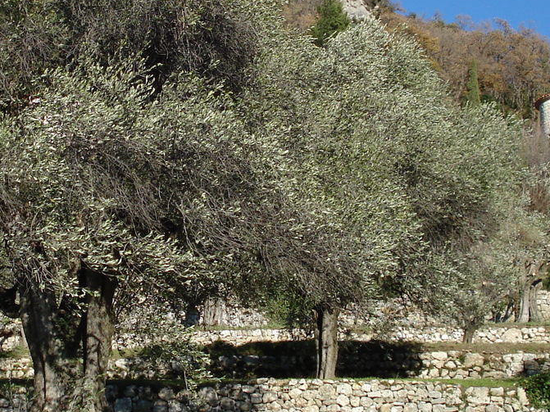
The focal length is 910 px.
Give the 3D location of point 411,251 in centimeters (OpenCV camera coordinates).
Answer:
(298, 96, 2108)

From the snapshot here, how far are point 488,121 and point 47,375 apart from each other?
19359 mm

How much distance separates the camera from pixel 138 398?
19.3 m

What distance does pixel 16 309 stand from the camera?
52.5 ft

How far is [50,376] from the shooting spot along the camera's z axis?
15.3m

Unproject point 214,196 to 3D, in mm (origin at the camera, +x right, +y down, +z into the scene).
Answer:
(-905, -150, 13608)

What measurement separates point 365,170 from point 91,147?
7159 mm

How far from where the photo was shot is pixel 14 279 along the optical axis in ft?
47.3

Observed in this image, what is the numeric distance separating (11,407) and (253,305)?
5.82m

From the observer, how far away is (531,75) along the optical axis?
77396 mm

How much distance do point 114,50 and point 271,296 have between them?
4938 mm

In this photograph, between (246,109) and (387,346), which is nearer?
(246,109)

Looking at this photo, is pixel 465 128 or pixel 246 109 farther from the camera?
pixel 465 128

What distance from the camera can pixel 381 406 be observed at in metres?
19.9

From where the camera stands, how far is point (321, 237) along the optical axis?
14366 millimetres

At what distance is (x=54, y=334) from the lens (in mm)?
15480

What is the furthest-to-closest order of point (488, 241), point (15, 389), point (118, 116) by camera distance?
1. point (488, 241)
2. point (15, 389)
3. point (118, 116)

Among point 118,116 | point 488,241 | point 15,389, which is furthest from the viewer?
point 488,241

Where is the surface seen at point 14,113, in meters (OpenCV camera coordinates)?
(-4.21, -1.48, 14.37)

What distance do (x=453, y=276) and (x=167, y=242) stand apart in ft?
33.4

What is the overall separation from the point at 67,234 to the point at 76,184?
71 cm

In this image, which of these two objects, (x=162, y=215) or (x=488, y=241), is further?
(x=488, y=241)

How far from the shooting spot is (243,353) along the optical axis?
25.6 m
